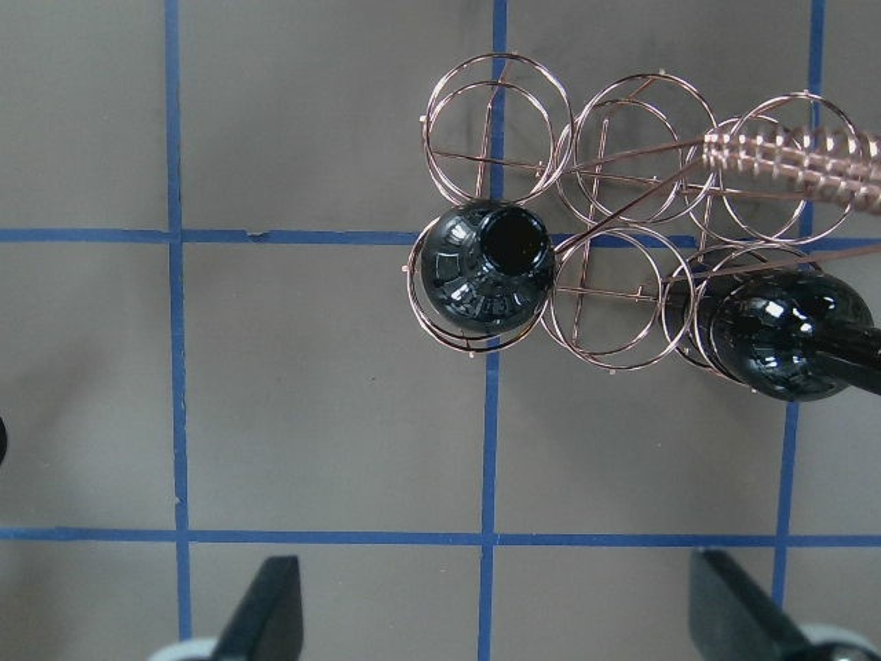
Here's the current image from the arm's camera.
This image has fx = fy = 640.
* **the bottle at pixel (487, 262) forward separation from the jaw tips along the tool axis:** 8 cm.
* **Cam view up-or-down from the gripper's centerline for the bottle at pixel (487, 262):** Up.
